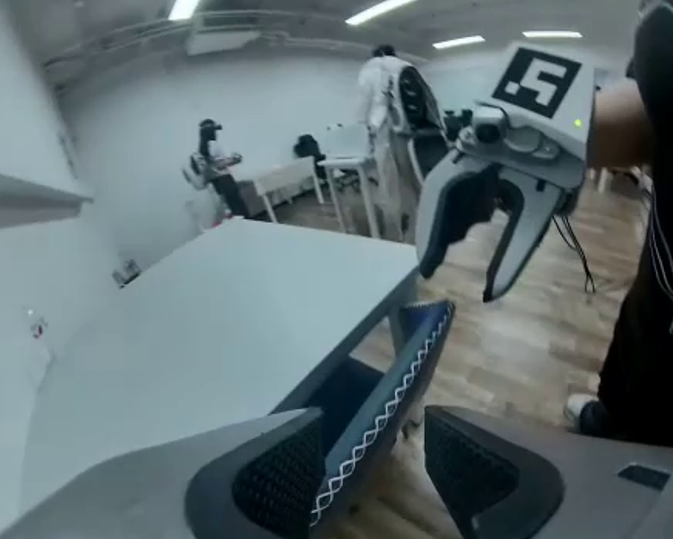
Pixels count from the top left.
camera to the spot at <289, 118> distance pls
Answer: 3.76 m.
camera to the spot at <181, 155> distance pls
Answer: 2.95 m.
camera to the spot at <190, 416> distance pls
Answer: 0.24 m.
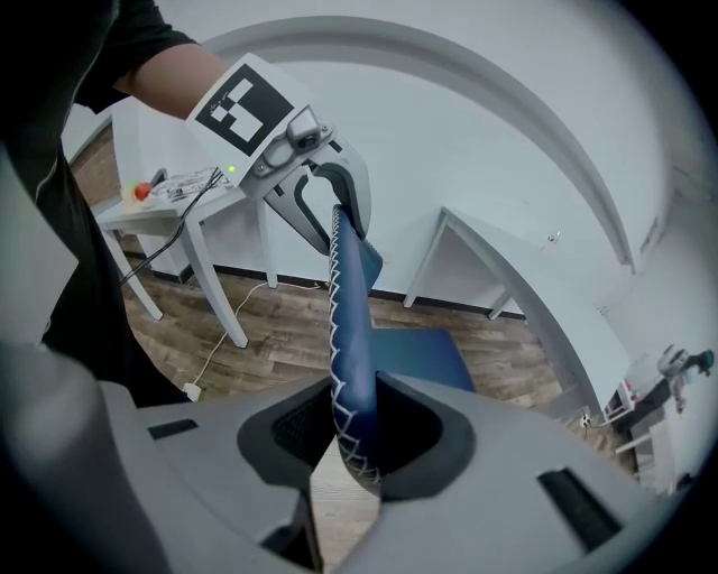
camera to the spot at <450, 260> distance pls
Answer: 1.06 m.
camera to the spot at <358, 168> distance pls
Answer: 0.14 m.
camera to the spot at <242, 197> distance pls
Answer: 0.58 m.
